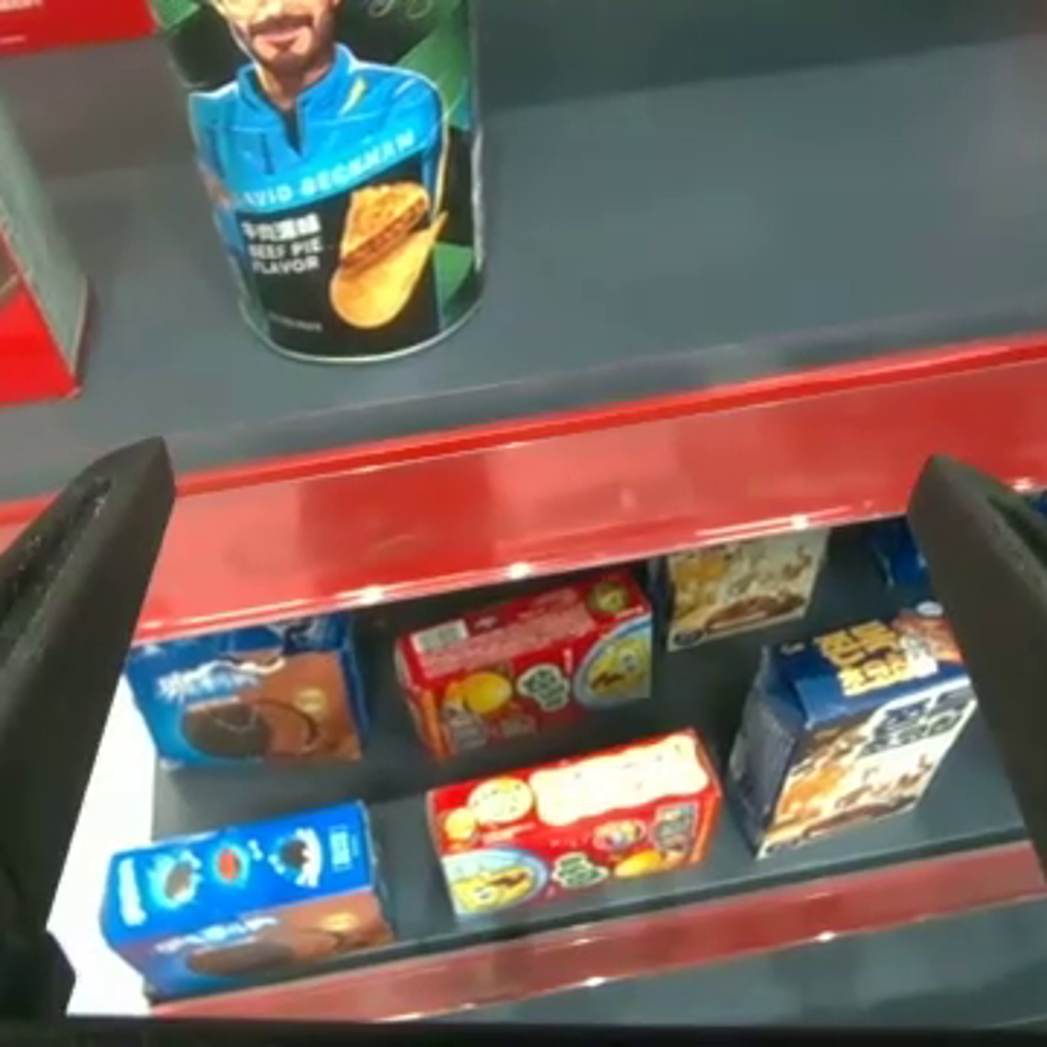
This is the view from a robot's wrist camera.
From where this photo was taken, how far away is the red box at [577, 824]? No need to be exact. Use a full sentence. The camera sees the red box at [577, 824] at a depth of 47 cm.
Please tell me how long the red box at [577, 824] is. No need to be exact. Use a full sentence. Lengthwise, the red box at [577, 824] comes in at around 14 cm.
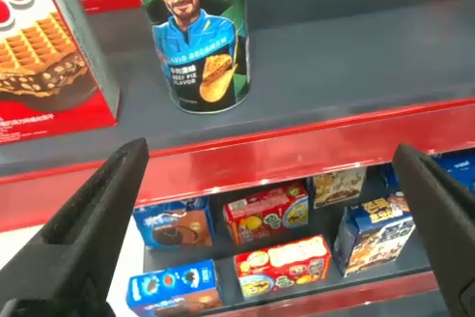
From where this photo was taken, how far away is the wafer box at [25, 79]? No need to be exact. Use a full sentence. The camera sees the wafer box at [25, 79] at a depth of 19 cm.
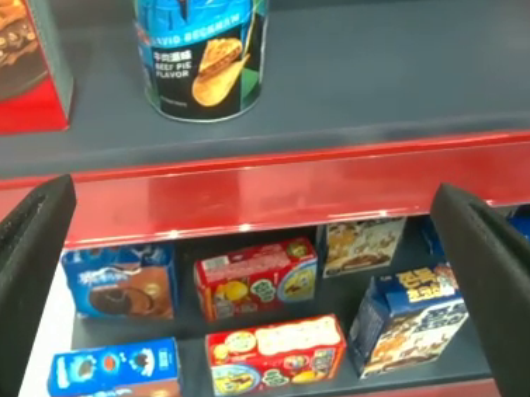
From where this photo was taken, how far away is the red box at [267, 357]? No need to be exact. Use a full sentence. The camera sees the red box at [267, 357] at a depth of 47 cm.
